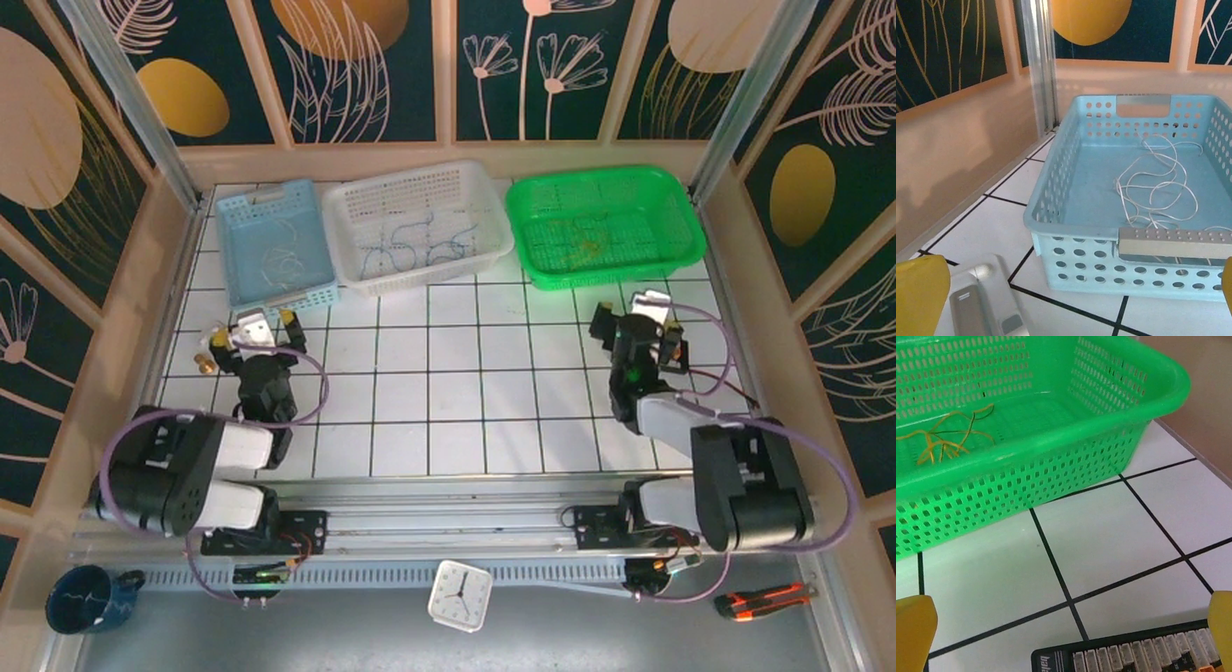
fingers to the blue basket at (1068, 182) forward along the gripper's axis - 22.4cm
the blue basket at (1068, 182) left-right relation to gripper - left
